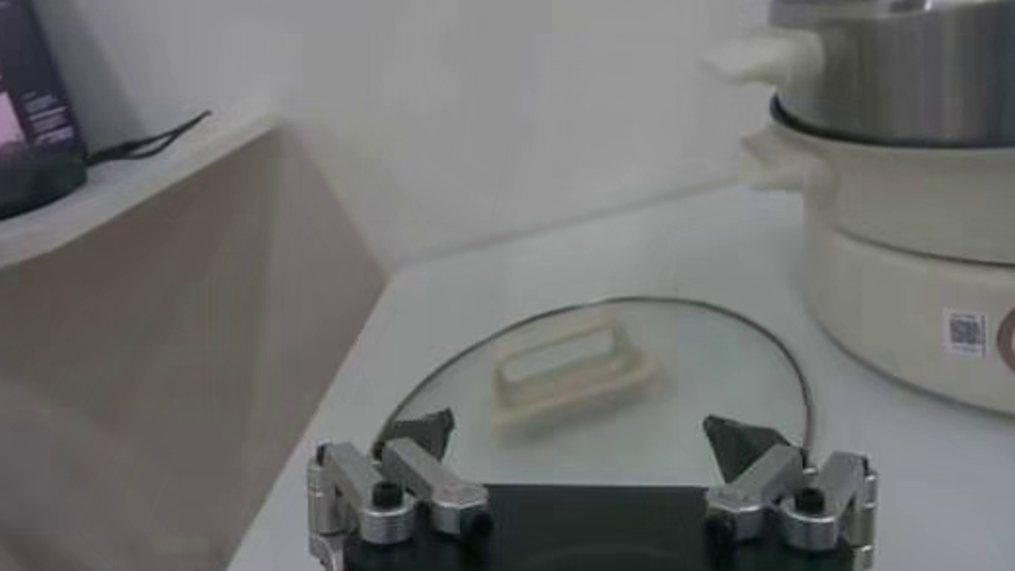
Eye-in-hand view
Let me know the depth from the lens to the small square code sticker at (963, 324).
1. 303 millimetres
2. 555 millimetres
1.

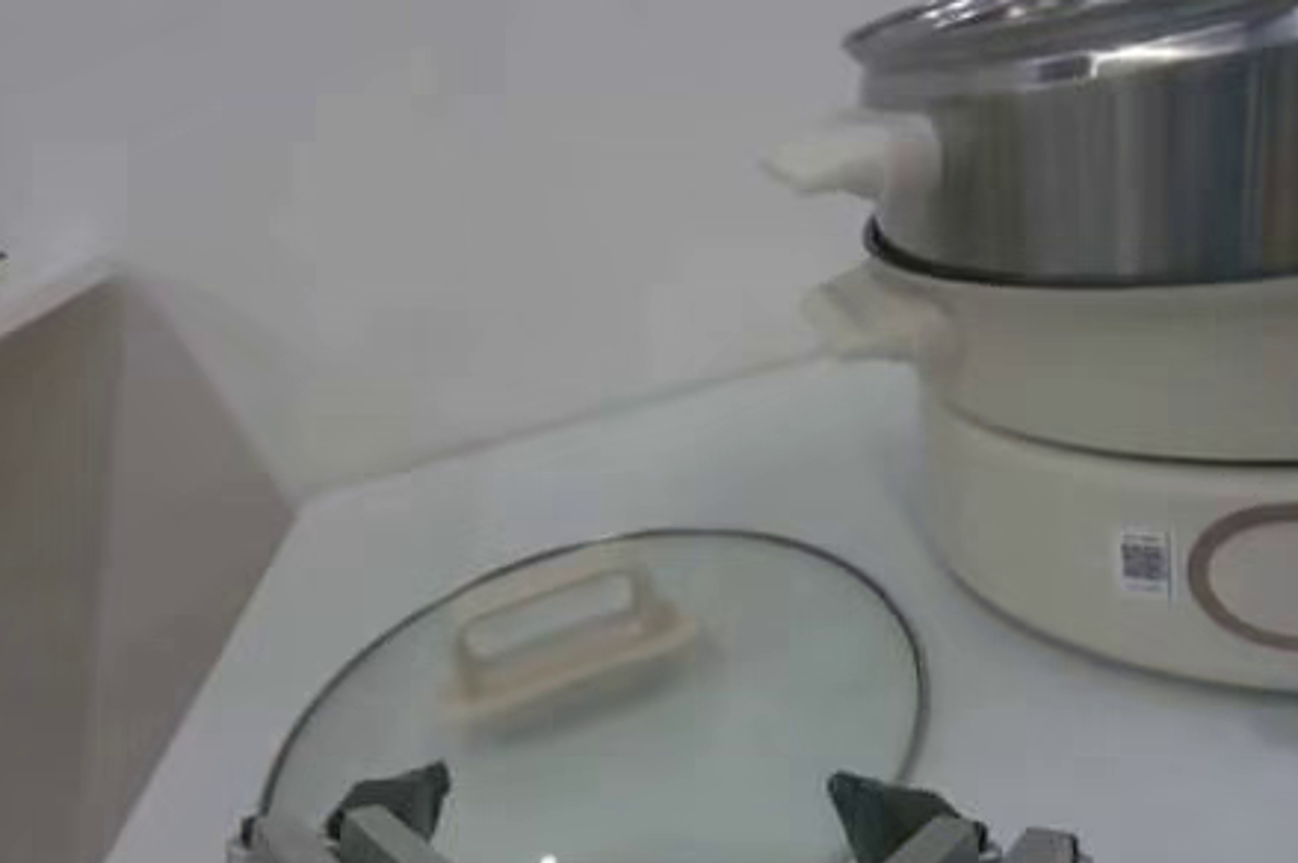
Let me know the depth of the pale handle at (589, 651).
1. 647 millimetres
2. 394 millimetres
2.

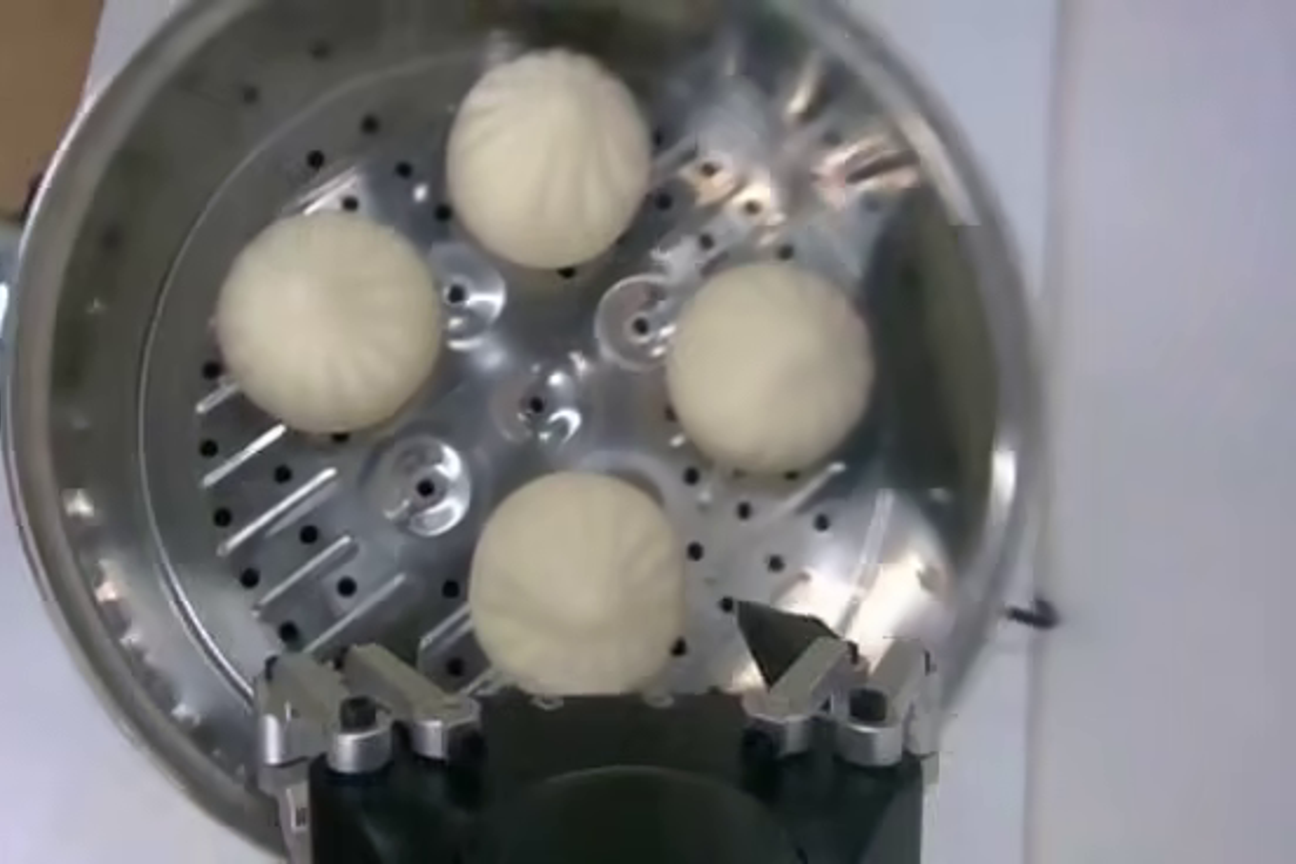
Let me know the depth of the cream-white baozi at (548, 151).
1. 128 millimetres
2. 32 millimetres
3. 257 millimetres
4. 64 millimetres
3.

